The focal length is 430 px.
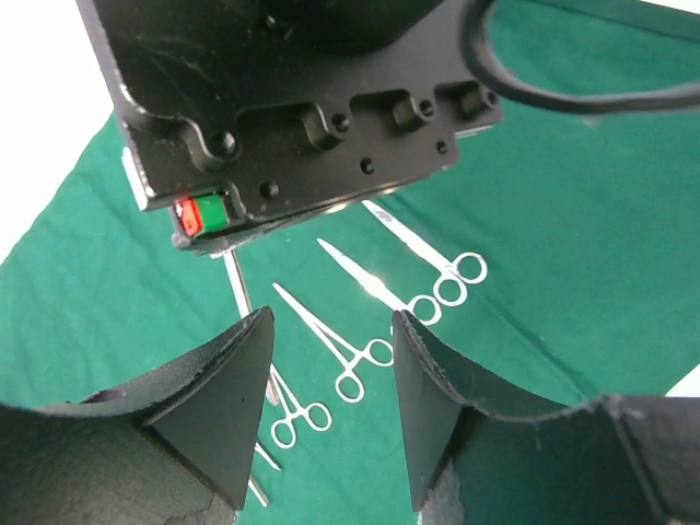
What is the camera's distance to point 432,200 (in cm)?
39.6

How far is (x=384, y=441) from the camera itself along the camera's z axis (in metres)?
0.408

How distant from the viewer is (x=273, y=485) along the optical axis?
0.436 metres

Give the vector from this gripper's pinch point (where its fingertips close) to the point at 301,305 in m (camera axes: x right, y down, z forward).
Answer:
(-0.041, 0.021, 0.279)

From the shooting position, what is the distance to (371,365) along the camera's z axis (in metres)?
0.411

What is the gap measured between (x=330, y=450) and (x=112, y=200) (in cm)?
36.4

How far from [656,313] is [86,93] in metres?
0.625

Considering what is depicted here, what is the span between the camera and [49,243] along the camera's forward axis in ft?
1.667

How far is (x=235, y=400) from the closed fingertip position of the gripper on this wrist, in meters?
0.055

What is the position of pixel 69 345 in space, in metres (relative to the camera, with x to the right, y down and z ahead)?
(-0.327, 0.091, 0.500)

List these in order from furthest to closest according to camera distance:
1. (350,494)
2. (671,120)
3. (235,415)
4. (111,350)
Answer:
(111,350), (350,494), (671,120), (235,415)

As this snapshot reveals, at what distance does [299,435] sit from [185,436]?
38.5 cm

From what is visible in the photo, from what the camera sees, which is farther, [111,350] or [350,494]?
[111,350]

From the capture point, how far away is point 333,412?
42.1cm

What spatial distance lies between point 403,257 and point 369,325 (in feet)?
0.237

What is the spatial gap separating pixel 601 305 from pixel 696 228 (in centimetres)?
9.5

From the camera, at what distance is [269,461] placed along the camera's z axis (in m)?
0.436

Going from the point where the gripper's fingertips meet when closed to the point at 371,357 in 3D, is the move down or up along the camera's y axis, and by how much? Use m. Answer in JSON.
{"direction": "down", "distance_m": 0.068}

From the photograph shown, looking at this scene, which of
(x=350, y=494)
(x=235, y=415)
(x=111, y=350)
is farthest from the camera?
(x=111, y=350)

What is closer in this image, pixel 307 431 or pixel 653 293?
pixel 653 293

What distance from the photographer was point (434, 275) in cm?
39.6

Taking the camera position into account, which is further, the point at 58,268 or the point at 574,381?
the point at 58,268

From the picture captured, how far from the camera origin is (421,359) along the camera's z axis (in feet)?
0.313

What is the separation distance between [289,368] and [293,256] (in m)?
0.112

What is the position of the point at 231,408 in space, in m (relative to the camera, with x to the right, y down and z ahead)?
(-0.027, 0.032, 0.098)

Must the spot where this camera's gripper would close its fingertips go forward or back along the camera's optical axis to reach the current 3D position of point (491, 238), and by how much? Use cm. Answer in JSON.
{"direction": "forward", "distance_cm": 23.4}

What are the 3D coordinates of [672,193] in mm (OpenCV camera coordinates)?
(266, -61, 348)
